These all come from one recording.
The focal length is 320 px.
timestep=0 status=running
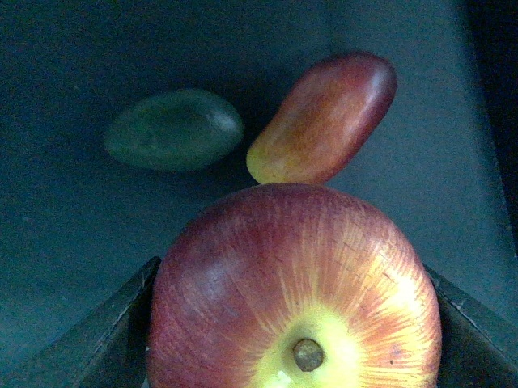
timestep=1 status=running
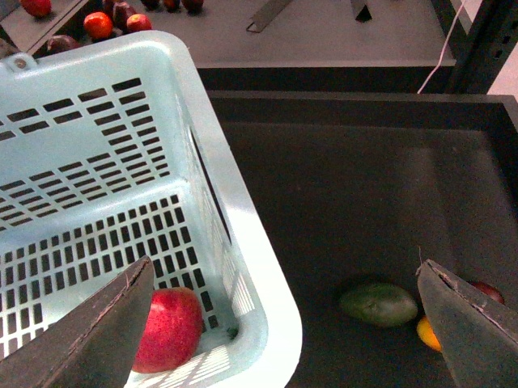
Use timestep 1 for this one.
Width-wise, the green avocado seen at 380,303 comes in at 5.8 cm.
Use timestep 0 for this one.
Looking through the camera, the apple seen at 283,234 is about 6.6 cm away.
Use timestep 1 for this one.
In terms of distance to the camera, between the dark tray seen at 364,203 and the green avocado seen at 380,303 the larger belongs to the dark tray.
